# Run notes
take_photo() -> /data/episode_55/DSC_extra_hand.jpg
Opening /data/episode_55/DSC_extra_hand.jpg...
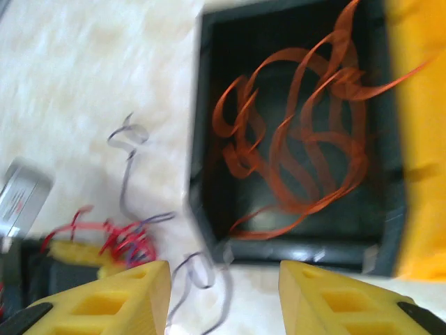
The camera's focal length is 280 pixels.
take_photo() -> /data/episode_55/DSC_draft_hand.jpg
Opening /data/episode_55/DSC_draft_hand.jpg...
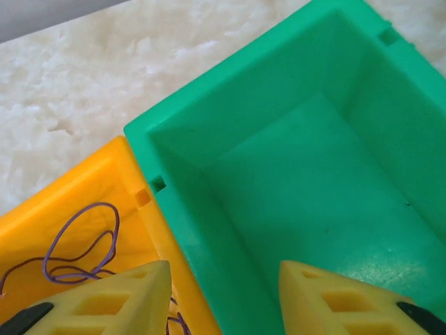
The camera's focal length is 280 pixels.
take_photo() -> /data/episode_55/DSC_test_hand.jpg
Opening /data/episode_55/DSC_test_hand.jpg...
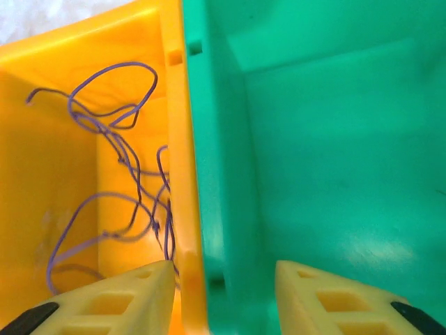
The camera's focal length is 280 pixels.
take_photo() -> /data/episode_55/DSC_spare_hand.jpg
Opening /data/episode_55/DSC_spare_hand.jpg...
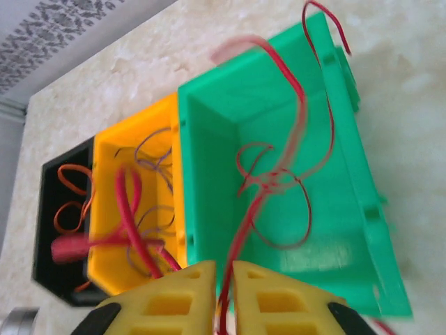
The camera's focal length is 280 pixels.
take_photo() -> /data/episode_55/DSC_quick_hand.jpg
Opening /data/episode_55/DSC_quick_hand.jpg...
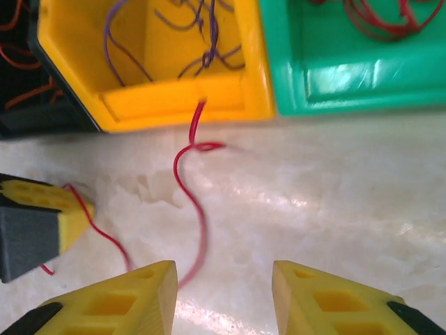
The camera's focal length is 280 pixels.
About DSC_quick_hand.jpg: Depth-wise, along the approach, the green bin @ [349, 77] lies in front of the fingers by 6.2 cm.
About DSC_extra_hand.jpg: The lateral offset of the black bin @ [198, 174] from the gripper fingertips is 1.5 cm to the left.
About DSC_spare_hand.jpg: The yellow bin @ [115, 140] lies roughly 23.4 cm from the fingertips.
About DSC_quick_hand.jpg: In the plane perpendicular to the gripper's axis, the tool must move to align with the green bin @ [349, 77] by 5.7 cm to the right and 5.7 cm up.
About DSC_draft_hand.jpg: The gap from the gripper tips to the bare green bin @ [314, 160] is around 11.2 cm.
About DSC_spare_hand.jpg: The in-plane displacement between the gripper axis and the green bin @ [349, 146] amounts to 6.4 cm to the right and 2.2 cm up.
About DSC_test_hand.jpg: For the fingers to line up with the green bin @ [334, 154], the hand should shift 6.5 cm to the right.
